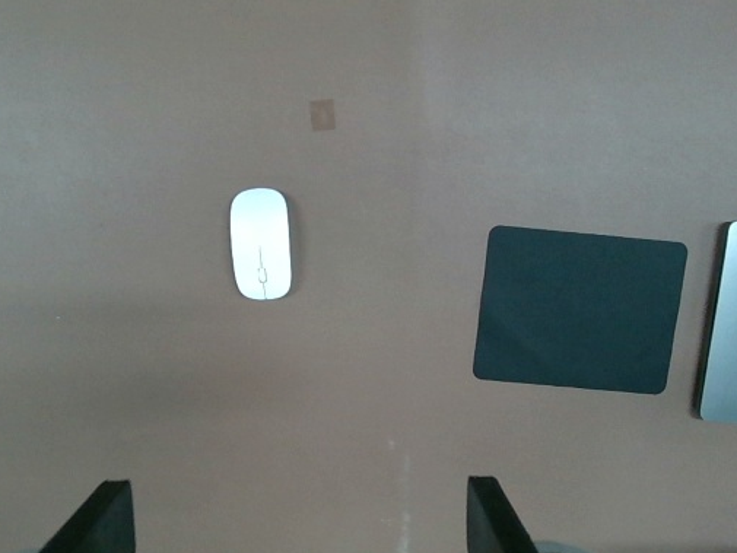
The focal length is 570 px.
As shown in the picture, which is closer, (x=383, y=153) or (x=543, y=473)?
(x=383, y=153)

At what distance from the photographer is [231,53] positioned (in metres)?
0.551

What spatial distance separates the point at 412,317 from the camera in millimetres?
593

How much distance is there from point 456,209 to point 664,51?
0.256 m

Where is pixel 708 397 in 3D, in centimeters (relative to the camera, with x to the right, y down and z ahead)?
(35.7, 12.8, 61.1)

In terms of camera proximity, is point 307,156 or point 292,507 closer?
point 307,156

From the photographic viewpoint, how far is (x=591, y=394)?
0.612 meters

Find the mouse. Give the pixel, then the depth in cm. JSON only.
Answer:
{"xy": [263, 244], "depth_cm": 56.7}

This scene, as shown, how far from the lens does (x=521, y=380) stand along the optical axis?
0.606 meters

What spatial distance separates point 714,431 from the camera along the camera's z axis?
0.623 meters

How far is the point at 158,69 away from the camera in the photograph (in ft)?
1.801

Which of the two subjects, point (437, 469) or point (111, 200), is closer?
point (111, 200)

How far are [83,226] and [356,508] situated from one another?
416 mm

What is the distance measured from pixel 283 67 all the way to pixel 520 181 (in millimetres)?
263

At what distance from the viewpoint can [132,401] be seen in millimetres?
590

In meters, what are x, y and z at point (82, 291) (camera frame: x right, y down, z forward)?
(-0.299, 0.015, 0.573)

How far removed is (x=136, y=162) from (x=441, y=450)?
1.437ft

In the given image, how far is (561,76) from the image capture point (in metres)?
0.569
